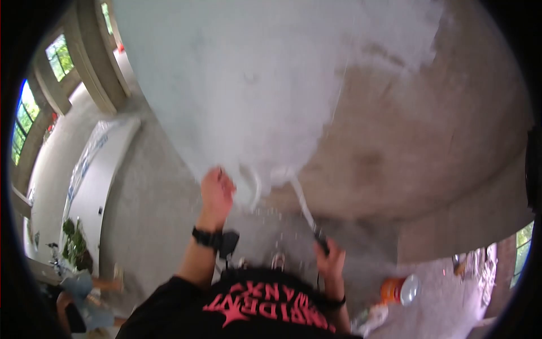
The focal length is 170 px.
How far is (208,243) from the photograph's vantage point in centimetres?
32.6

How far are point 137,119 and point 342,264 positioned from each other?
2.771m

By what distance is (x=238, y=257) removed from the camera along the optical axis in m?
1.309

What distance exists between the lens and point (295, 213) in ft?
4.929

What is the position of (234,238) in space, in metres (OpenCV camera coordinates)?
(-0.086, 0.142, 0.344)

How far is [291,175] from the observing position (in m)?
0.374

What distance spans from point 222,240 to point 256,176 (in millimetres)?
225

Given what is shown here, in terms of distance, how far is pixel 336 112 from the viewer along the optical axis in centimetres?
48.6

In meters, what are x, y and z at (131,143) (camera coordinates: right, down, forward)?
(-2.014, -0.394, 1.791)

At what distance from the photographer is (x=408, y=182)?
35.25 inches

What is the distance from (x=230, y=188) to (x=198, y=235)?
13.2 centimetres

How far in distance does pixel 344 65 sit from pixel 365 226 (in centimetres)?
151.8

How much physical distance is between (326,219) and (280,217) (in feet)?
1.327

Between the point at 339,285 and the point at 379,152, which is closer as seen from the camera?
the point at 339,285

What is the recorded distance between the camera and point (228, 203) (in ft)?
1.249

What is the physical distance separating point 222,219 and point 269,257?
1132 millimetres

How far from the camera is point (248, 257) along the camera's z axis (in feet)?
4.295

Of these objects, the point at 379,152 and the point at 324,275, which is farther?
the point at 379,152

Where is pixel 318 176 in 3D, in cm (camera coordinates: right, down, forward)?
(22.4, 2.9, 87.4)

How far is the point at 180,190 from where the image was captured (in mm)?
1433
